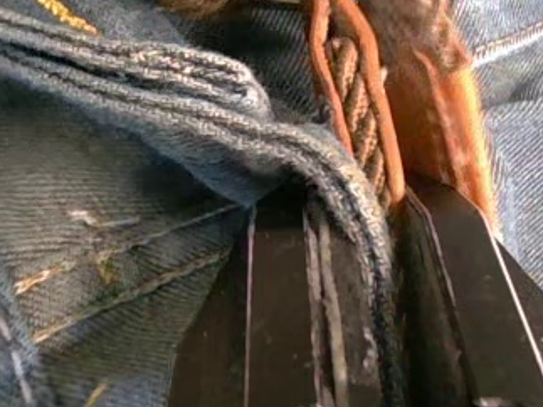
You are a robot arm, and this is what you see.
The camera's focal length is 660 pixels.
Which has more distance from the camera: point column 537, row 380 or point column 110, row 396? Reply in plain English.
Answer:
Of point column 110, row 396 and point column 537, row 380, the more remote from the camera is point column 110, row 396.
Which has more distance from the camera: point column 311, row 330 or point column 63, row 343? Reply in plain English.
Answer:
Of point column 63, row 343 and point column 311, row 330, the more remote from the camera is point column 63, row 343.
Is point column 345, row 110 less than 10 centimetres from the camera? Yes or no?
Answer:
yes
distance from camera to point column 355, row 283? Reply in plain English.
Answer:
Along the camera's viewing axis, point column 355, row 283 is 6.9 centimetres out.
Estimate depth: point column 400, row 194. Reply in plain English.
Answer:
The estimated depth of point column 400, row 194 from the camera is 7.9 centimetres.
